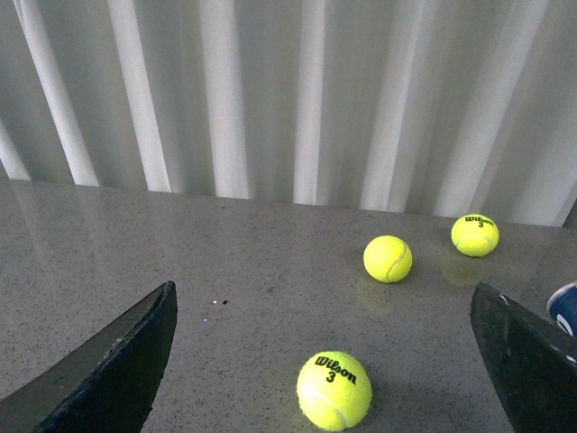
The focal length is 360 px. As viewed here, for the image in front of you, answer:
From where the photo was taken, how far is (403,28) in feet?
1.721

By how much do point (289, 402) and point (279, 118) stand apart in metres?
0.453

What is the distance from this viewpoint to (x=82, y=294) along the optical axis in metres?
0.470

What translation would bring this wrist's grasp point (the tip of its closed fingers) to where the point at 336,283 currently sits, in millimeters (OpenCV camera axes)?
(60, 66, 407)

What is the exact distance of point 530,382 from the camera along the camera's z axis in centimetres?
7.8

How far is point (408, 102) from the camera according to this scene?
574mm

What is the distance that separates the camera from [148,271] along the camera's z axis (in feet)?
1.692

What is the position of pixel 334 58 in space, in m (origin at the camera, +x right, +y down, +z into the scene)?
(0.071, -0.253, 0.555)

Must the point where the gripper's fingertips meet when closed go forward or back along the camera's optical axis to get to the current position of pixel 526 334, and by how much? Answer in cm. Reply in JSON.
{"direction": "back", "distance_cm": 2.3}

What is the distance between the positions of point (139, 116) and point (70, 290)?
32.8 cm

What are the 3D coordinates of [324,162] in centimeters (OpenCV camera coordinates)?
(6.5, -10.6, 64.9)

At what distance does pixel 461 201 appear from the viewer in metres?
0.663

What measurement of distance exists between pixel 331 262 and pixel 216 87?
1.133ft

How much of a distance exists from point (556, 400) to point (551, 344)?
1.1 cm

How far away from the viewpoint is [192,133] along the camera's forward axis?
0.675 m

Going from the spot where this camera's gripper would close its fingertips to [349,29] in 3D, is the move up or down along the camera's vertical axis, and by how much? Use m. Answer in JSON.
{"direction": "up", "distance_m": 0.310}

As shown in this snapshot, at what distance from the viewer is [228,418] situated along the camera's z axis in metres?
0.339

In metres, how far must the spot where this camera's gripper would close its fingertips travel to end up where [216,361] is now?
0.330

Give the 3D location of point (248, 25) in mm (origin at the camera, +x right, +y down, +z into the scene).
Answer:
(-61, -300, 546)

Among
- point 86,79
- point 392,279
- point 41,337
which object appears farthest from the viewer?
point 86,79

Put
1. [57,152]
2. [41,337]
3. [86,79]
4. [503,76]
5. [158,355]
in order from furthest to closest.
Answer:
[57,152]
[86,79]
[503,76]
[41,337]
[158,355]

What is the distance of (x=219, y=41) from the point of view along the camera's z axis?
0.560 meters

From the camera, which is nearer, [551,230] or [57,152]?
[551,230]

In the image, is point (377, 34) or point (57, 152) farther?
point (57, 152)

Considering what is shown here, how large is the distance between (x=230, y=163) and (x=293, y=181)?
0.406 feet

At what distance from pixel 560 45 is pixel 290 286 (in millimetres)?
525
